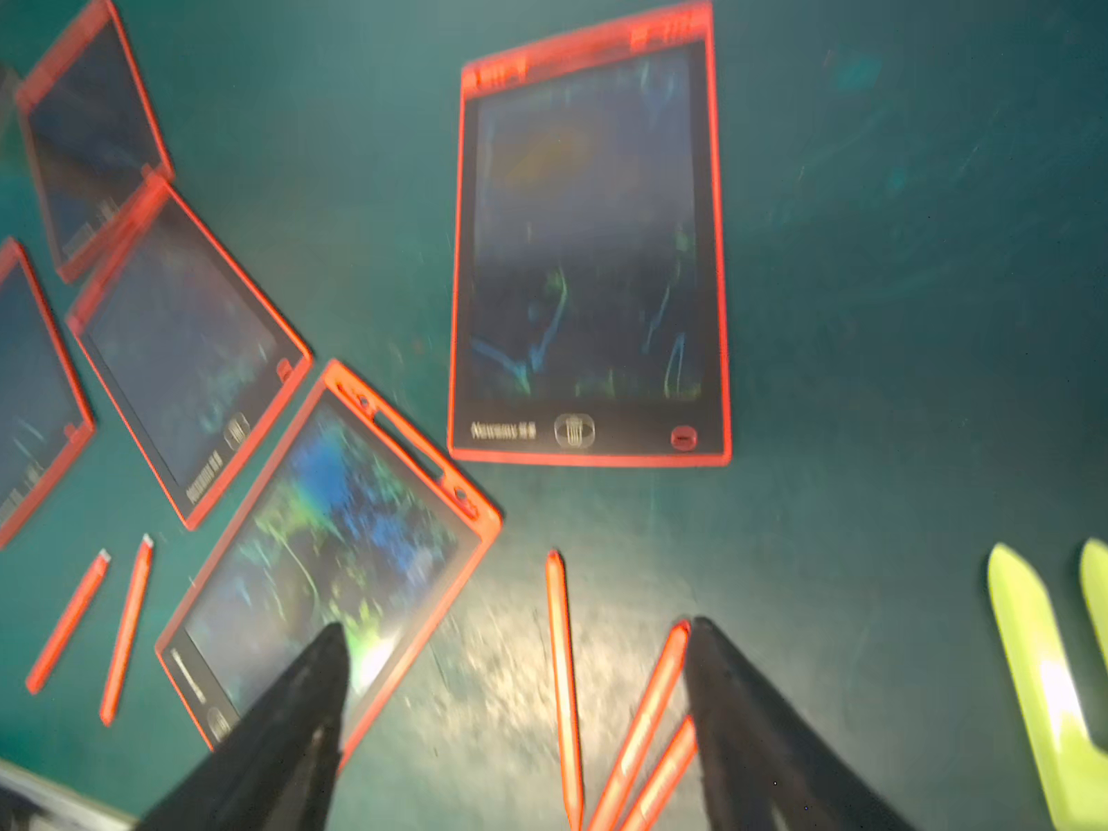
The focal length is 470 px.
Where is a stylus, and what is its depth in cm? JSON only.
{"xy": [78, 604], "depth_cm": 34.8}
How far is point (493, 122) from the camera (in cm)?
28.5
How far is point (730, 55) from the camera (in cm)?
24.3
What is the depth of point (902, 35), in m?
0.218
